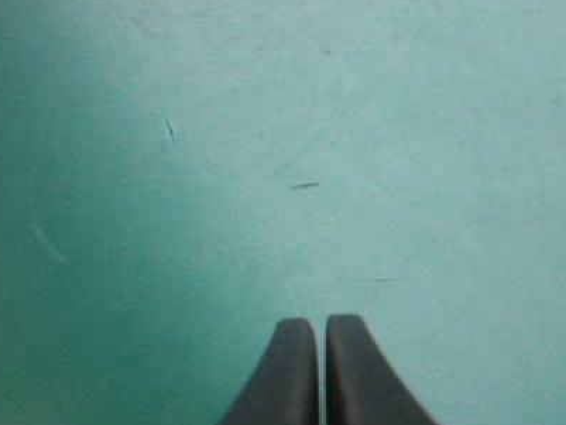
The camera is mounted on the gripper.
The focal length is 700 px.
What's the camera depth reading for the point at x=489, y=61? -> 0.248 meters
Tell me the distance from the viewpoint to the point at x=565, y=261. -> 0.226 meters
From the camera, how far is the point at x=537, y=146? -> 0.238 meters
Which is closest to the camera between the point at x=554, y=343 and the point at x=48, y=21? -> the point at x=554, y=343
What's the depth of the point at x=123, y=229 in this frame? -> 0.237 meters
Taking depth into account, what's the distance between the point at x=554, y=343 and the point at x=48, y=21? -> 0.209 meters
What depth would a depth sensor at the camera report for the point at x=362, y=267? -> 0.229 meters
